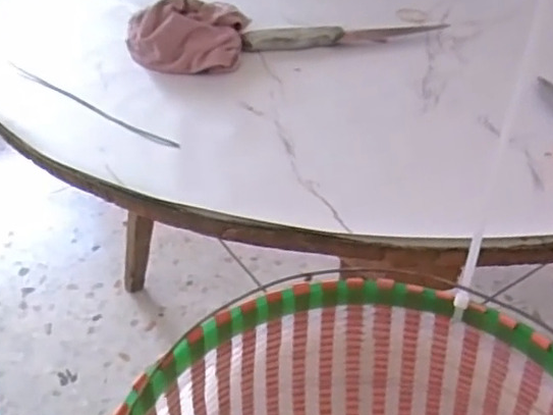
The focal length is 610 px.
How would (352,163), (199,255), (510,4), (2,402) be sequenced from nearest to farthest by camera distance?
(352,163)
(510,4)
(2,402)
(199,255)

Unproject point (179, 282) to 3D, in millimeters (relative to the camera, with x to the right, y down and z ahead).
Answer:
(-202, 157, 1274)

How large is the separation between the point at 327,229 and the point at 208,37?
305 mm

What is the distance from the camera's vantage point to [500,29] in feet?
2.427

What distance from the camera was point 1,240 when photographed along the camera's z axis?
138.5 centimetres

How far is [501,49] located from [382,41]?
13.3 cm

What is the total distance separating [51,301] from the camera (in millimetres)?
1229

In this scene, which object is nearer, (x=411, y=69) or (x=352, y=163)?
(x=352, y=163)

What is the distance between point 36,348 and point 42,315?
0.248ft

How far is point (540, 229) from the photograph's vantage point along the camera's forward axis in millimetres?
439

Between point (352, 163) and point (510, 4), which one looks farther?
point (510, 4)

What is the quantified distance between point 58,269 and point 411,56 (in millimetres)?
934

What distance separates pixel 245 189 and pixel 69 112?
21.4cm

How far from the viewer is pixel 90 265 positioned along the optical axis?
4.310ft

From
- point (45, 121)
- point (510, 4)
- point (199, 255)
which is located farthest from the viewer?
point (199, 255)

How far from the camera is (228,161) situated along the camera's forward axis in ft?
1.708

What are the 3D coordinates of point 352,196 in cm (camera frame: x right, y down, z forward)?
(5.9, -0.9, 47.2)

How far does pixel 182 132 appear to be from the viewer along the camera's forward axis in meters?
0.560

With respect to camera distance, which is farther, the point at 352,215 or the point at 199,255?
the point at 199,255

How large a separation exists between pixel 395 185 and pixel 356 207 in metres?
0.043

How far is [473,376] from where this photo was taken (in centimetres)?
40.5

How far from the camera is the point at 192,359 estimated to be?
0.357 m

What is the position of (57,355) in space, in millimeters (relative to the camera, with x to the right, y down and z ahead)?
(-407, 274, 1137)
